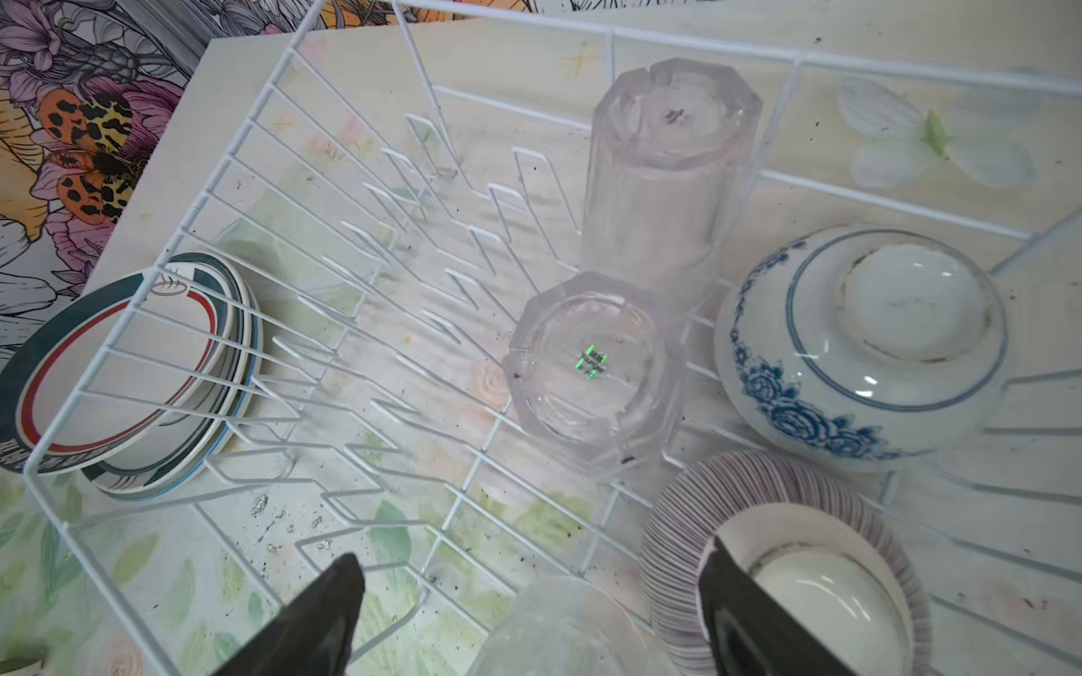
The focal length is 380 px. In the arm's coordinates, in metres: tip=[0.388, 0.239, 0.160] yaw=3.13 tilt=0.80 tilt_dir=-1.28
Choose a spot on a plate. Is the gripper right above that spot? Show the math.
Plate: pixel (107, 423)
Spot straight below the gripper: (595, 516)
Gap right in the image ≈ -0.422 m
Gap up in the image ≈ 0.066 m
Image right, in the arm's axes = (cos(yaw), sin(yaw)) = (cos(3.13), sin(3.13)) = (-1.000, 0.012)
Image up, in the arm's axes = (-sin(yaw), cos(yaw)) = (-0.012, -1.000)
Move = gap right × image right + gap up × image up = -0.422 × (-1.000, 0.012) + 0.066 × (-0.012, -1.000) = (0.421, -0.071) m
Target = tip + move = (0.388, 0.239) + (0.421, -0.071) = (0.809, 0.168) m
Distance to move = √(0.421² + (-0.071)²) = 0.427 m
Lined up (within 0.02 m)? 0.427 ≥ 0.02, so no
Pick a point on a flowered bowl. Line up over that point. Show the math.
Flowered bowl: pixel (862, 355)
Spot straight below the gripper: (595, 516)
Gap right in the image ≈ 0.117 m
Gap up in the image ≈ 0.064 m
Image right, in the arm's axes = (cos(yaw), sin(yaw)) = (cos(3.13), sin(3.13)) = (-1.000, 0.012)
Image up, in the arm's axes = (-sin(yaw), cos(yaw)) = (-0.012, -1.000)
Move = gap right × image right + gap up × image up = 0.117 × (-1.000, 0.012) + 0.064 × (-0.012, -1.000) = (-0.118, -0.063) m
Target = tip + move = (0.388, 0.239) + (-0.118, -0.063) = (0.270, 0.176) m
Distance to move = √((-0.118)² + (-0.063)²) = 0.134 m
Lined up to begin with (within 0.02 m)? 0.134 ≥ 0.02, so no
